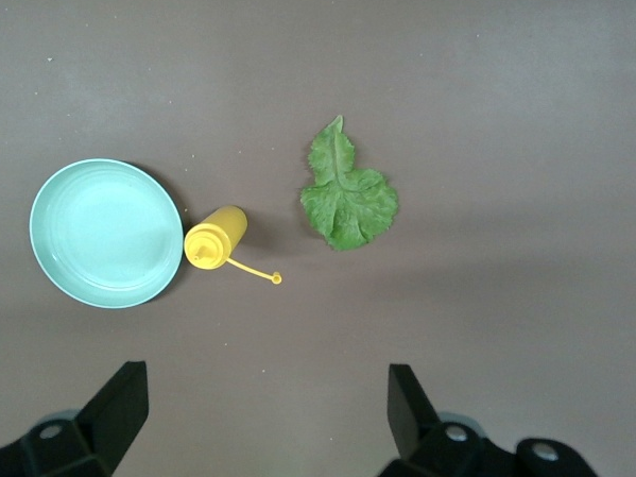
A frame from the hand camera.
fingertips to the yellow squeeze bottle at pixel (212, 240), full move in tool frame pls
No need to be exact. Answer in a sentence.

The end effector reaches the yellow squeeze bottle at pixel (212, 240) with its fingertips after moving 7 centimeters left, 2 centimeters up and 24 centimeters forward.

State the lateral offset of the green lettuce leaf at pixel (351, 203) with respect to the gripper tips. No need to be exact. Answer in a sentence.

The lateral offset of the green lettuce leaf at pixel (351, 203) from the gripper fingertips is 8 centimeters right.

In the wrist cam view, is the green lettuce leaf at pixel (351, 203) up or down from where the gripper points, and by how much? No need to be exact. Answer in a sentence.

In gripper coordinates, the vertical delta from the gripper's pointing axis to the green lettuce leaf at pixel (351, 203) is 4 centimeters up.

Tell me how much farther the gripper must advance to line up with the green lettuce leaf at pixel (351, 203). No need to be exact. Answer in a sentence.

The along-axis distance from the fingertips to the green lettuce leaf at pixel (351, 203) works out to 38 centimeters.

